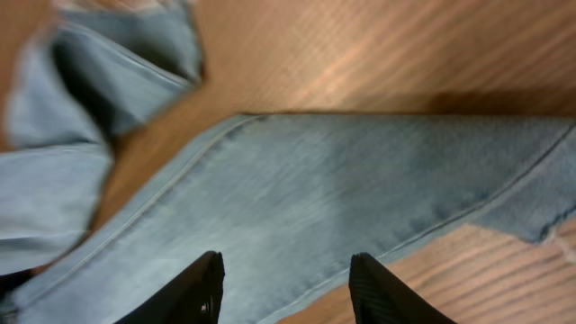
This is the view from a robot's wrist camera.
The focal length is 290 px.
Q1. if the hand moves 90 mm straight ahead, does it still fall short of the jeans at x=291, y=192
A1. Yes

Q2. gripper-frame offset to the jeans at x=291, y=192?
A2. Right 4 mm; down 46 mm; forward 127 mm

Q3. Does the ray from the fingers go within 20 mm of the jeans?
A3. No

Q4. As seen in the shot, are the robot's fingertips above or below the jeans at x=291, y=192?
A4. Below

